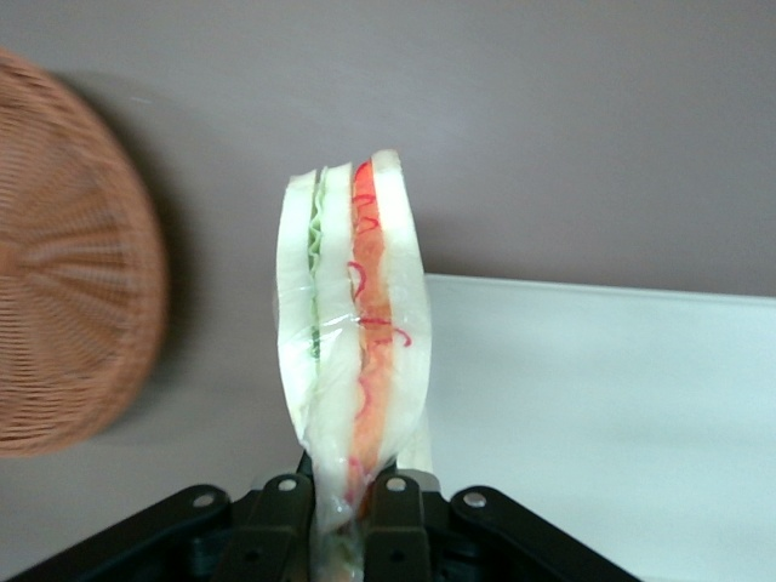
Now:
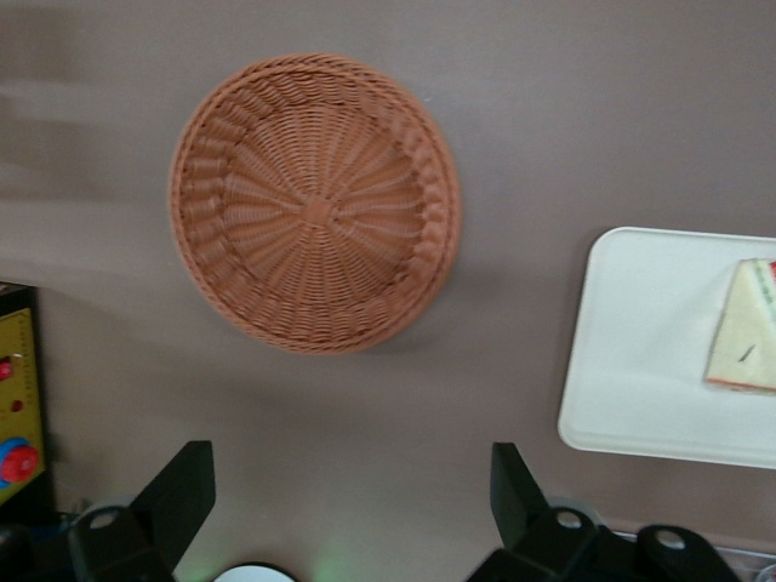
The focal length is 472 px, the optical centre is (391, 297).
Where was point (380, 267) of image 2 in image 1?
[95, 333]
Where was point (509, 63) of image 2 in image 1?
[242, 48]
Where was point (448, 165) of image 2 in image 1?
[123, 192]
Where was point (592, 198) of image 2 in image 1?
hidden
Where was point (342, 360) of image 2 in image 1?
[76, 456]
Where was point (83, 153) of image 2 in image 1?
out of view
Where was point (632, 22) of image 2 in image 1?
out of view
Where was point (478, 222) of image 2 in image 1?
[227, 270]
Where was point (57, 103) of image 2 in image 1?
out of view
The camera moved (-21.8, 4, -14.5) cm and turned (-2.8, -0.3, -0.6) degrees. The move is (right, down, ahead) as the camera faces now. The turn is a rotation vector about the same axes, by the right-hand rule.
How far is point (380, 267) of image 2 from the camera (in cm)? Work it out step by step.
In image 1: (95, 333)
Lens distortion: small
Corrected for the turn = (95, 333) rotated by (2.8, 0.3, 0.6) degrees = (99, 307)
Parallax in x = 99 - 380 = -281 px
Pixels from centre = 99 - 391 = -292 px
Depth = (focal length * move right - pixels from centre * move ahead) / parallax = (472 * (-21.8) - (-292) * (-14.5)) / (-281) = (-10289.6 - 4234) / (-281) = -14523.6 / (-281) = 51.7 cm
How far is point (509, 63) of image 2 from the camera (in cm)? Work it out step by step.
In image 1: (242, 48)
Lens distortion: small
Corrected for the turn = (242, 48) rotated by (2.8, 0.3, 0.6) degrees = (243, 17)
Parallax in x = 243 - 509 = -266 px
Pixels from centre = 243 - 391 = -148 px
Depth = (focal length * move right - pixels from centre * move ahead) / parallax = (472 * (-21.8) - (-148) * (-14.5)) / (-266) = (-10289.6 - 2146) / (-266) = -12435.6 / (-266) = 46.8 cm
